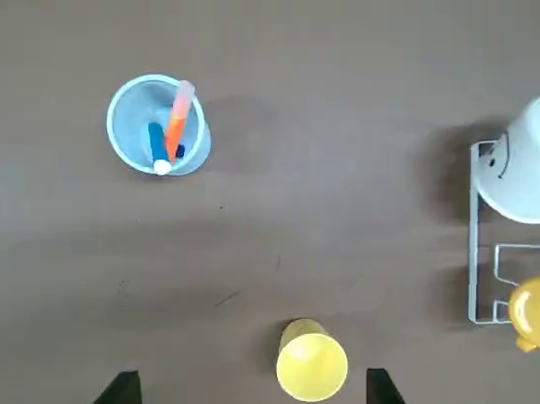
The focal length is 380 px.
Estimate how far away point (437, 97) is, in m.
0.454
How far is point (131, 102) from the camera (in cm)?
36.5
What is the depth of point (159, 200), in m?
0.454
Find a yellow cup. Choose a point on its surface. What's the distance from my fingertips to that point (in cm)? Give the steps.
Where the fingertips would meet: pixel (257, 372), depth ≈ 15.6 cm
Yellow cup: pixel (313, 366), depth ≈ 42.4 cm
Forward = object depth - fingertip depth = 42.4 - 15.6 = 26.8 cm
Right of the fingertips ≈ 4.7 cm
Down from the fingertips ≈ 8.8 cm
Distance = √(forward² + right² + down²) = √(26.8² + 4.7² + 8.8²) = 28.6 cm
